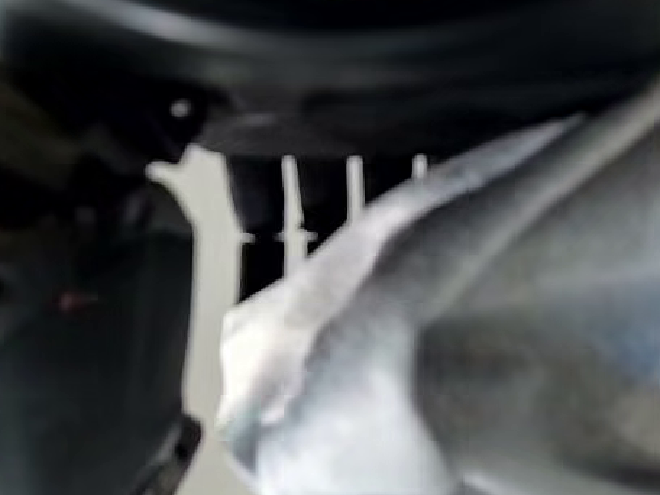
How much distance separates the camera from pixel (62, 168)? No need to be exact. Tell me briefly. Maybe 0.05 m.
need distance pixel (365, 327) to pixel (174, 159)
No need to be exact. Tell me briefly. About 0.04 m.
distance from camera to pixel (174, 159)? No need to be exact. Tell me briefly. Its depth is about 0.06 m.
Tell me if pixel (404, 309) is beyond 0.1 m from the camera. No.
Between pixel (659, 61) and pixel (569, 468), what's closest to the camera? Tell me briefly. Pixel (659, 61) is the nearer one.
From where this photo was taken, how far away is pixel (365, 327)? No need to be exact. Tell me briefly. About 0.08 m from the camera.
